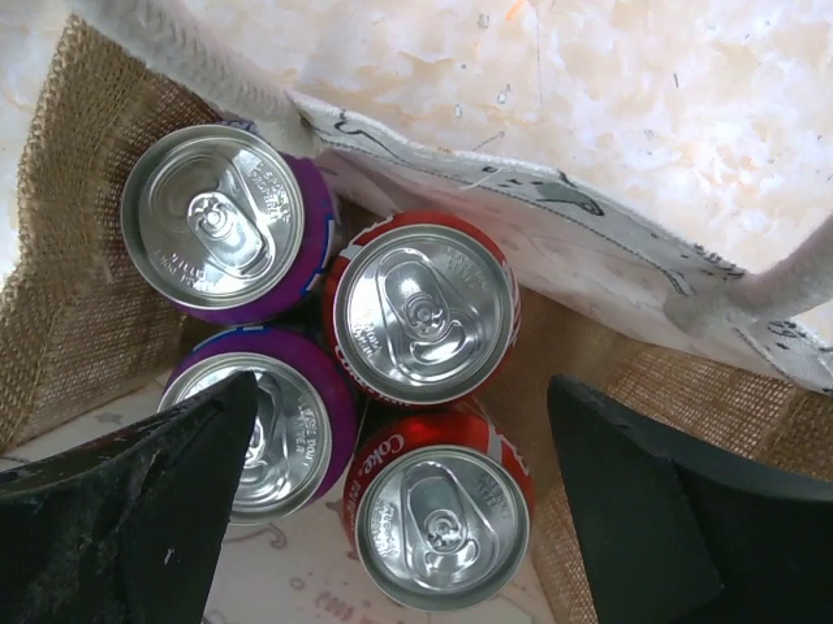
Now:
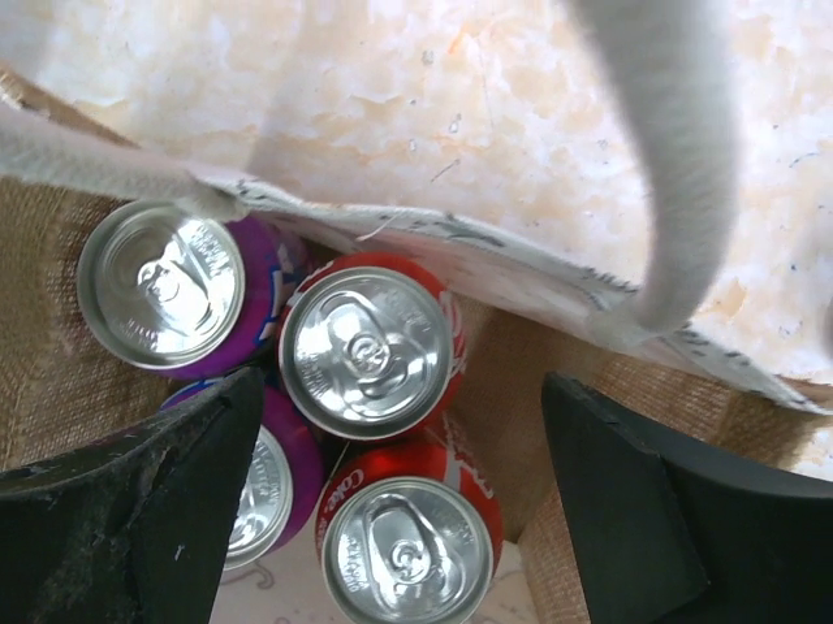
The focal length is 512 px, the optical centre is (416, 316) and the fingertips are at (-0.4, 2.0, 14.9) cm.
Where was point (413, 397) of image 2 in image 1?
[466, 365]
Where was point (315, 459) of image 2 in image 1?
[351, 421]
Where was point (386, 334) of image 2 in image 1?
[445, 297]
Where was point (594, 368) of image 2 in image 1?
[619, 358]
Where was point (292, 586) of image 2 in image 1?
[304, 549]
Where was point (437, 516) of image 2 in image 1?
[477, 488]
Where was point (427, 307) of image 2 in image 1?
[491, 274]
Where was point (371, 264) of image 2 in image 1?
[439, 223]
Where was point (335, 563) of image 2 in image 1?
[367, 527]
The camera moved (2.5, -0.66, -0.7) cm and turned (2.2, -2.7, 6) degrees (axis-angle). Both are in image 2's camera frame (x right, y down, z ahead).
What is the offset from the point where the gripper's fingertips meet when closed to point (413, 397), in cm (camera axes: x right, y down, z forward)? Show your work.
Match in image 1: (466, 365)
Lens distortion: small
Without the rotation = (466, 365) rotated by (-2.2, 2.7, -6) degrees = (497, 378)
Parallax in x = 497 - 413 = 84 px
Pixels from centre = 497 - 416 = 81 px
Depth = (focal length * move right - pixels from centre * move ahead) / parallax = (512 * 2.5 - 81 * (-0.7)) / 84 = (1280 - (-56.7)) / 84 = 1336.7 / 84 = 15.9 cm
Right of the camera = (x - centre x) * depth / focal length = (413 - 416) * 15.9 / 512 = -0.1 cm
Down from the camera = (y - centre y) * depth / focal length = (397 - 316) * 15.9 / 512 = 2.5 cm
From the fingertips = (right, down, depth) - fingertips = (-0.1, 2.5, 15.9) - (-0.4, 2.0, 14.9) = (0.3, 0.5, 1.0) cm
If I closed now, would that point be between the fingertips? maybe
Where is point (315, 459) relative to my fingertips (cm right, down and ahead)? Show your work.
Match in image 1: (351, 421)
Lens distortion: small
Without the rotation = (351, 421) rotated by (-2.2, 2.7, -6) degrees = (387, 446)
Parallax in x = 387 - 315 = 72 px
Pixels from centre = 387 - 416 = -29 px
Depth = (focal length * move right - pixels from centre * move ahead) / parallax = (512 * 2.5 - (-29) * (-0.7)) / 72 = (1280 - 20.3) / 72 = 1259.7 / 72 = 17.5 cm
Right of the camera = (x - centre x) * depth / focal length = (315 - 416) * 17.5 / 512 = -3.5 cm
Down from the camera = (y - centre y) * depth / focal length = (459 - 316) * 17.5 / 512 = 4.9 cm
From the fingertips = (right, down, depth) - fingertips = (-3.5, 4.9, 17.5) - (-0.4, 2.0, 14.9) = (-3.1, 2.9, 2.6) cm
If I closed now, would that point be between the fingertips? no
